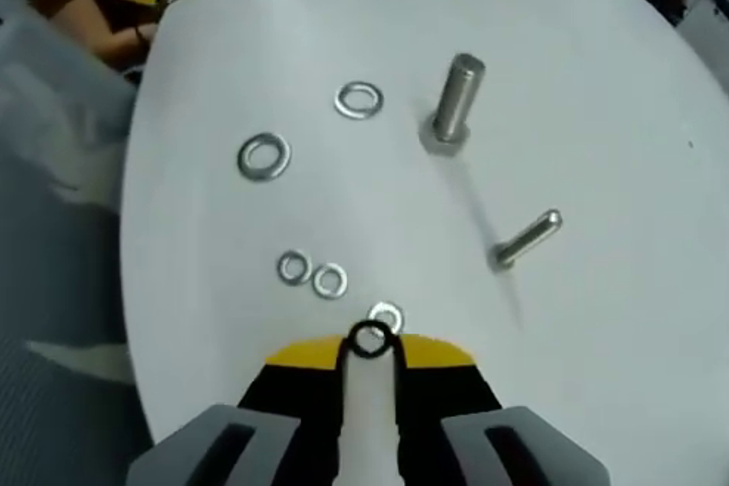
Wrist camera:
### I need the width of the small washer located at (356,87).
Approx. 0.034 meters.

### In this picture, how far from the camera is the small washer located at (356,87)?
Approx. 0.226 meters.

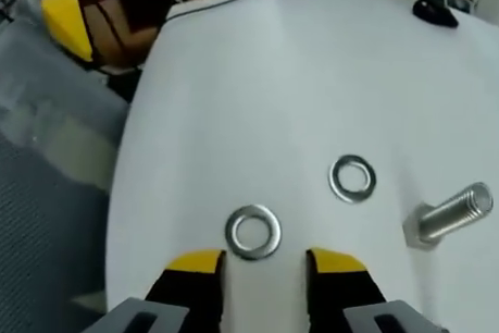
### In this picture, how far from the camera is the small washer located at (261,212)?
Approx. 0.148 meters.

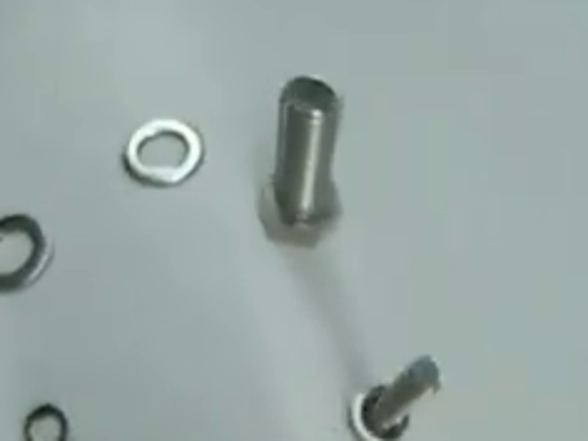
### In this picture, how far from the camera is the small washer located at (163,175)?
Approx. 0.222 meters.

